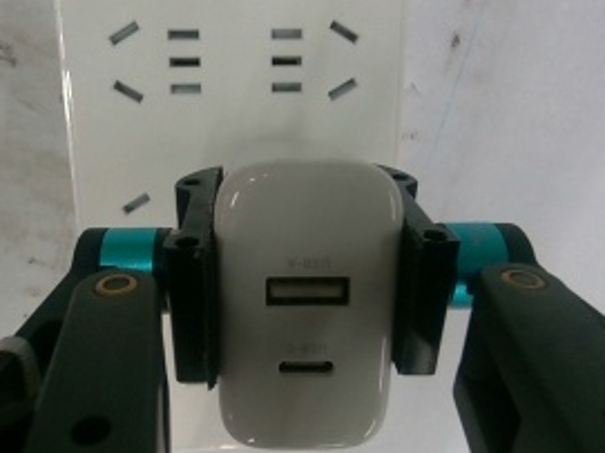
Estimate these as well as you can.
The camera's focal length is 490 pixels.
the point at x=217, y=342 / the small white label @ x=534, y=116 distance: Not visible
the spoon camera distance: No spoon in view
